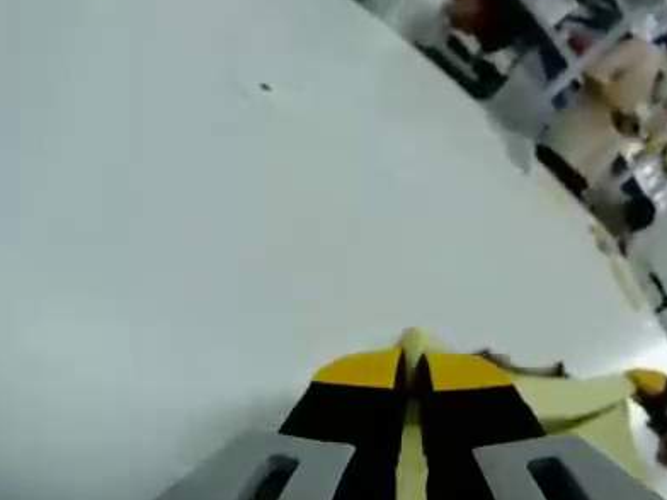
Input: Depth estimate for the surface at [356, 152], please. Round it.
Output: 30 cm.
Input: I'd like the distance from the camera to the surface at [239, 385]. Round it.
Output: 14 cm.
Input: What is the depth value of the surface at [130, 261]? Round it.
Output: 14 cm.
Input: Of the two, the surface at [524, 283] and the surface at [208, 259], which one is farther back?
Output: The surface at [524, 283].
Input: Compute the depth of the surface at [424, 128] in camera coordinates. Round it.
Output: 46 cm.
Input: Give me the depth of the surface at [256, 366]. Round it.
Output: 15 cm.
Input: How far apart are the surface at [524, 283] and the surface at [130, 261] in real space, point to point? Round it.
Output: 39 cm.
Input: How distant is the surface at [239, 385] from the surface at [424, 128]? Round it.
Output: 42 cm.
